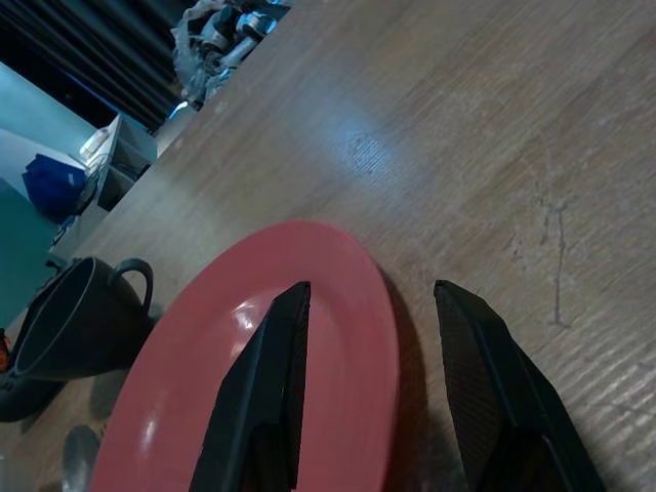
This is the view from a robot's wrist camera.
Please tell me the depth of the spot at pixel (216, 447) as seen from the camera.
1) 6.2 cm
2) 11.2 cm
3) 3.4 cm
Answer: 1)
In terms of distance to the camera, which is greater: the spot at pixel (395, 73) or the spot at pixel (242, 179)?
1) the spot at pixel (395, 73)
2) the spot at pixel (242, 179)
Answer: 2)
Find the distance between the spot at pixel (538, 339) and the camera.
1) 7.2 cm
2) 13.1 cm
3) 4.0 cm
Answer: 2)
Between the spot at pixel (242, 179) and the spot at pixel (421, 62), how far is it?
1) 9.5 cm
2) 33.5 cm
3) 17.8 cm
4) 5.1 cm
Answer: 3)
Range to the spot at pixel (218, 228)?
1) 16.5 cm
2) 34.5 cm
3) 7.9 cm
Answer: 2)
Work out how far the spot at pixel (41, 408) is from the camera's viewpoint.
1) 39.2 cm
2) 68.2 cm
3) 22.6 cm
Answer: 1)
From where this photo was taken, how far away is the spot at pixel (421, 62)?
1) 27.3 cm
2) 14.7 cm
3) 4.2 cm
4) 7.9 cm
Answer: 1)
